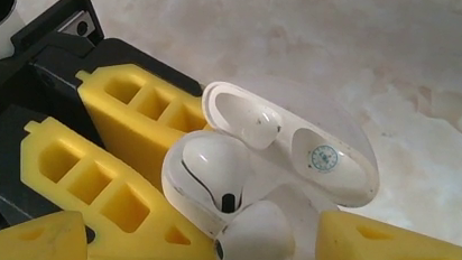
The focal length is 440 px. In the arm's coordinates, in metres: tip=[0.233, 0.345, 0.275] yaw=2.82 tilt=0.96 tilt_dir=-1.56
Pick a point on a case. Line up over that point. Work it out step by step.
Case: at (333, 168)
Spot straight below the gripper: (216, 235)
Error right in the picture ≈ 0.027 m
Error up in the picture ≈ 0.014 m
Picture right, in the arm's axes = (cos(yaw), sin(yaw)) = (cos(2.82), sin(2.82)) = (-0.949, 0.316)
Picture up, in the arm's axes = (-sin(yaw), cos(yaw)) = (-0.316, -0.949)
Move = error right × picture right + error up × picture up = 0.027 × (-0.949, 0.316) + 0.014 × (-0.316, -0.949) = (-0.030, -0.005) m
Goal = tip + move = (0.233, 0.345) + (-0.030, -0.005) = (0.203, 0.340) m
Distance to move = √((-0.030)² + (-0.005)²) = 0.030 m
Lined up to begin with (within 0.02 m)? 0.030 ≥ 0.02, so no
